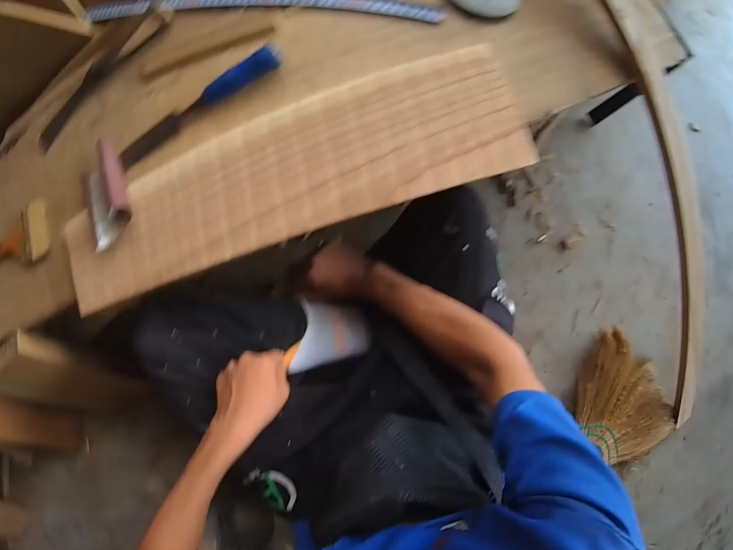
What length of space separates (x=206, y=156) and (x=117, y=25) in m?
0.257

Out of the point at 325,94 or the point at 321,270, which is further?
the point at 321,270

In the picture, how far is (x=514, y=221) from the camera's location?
2.028ft

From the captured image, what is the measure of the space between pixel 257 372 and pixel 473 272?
26.5cm

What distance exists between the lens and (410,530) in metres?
0.255

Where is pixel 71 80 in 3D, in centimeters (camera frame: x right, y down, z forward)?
(-38.2, -26.5, 33.6)

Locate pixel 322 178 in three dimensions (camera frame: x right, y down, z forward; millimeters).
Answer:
(-39, -88, 332)

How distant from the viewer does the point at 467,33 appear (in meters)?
0.329

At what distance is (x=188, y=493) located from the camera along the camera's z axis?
278 mm

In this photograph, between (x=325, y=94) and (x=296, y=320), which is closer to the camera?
(x=325, y=94)

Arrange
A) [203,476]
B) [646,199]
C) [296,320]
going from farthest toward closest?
1. [646,199]
2. [296,320]
3. [203,476]

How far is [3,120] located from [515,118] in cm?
84.2

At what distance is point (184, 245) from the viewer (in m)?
0.333

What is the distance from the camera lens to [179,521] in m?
0.264

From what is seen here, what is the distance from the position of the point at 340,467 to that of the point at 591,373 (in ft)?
1.608

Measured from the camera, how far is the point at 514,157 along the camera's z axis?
32.9cm

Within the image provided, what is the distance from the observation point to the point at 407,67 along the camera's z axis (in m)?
0.326

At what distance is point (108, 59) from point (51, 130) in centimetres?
13.2

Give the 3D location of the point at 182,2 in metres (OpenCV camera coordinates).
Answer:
(-0.205, -0.332, 0.324)

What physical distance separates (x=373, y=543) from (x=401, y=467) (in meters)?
0.072

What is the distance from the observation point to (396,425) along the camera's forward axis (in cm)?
32.9

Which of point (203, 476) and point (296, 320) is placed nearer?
point (203, 476)

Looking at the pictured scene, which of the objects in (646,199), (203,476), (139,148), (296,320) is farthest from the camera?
(646,199)
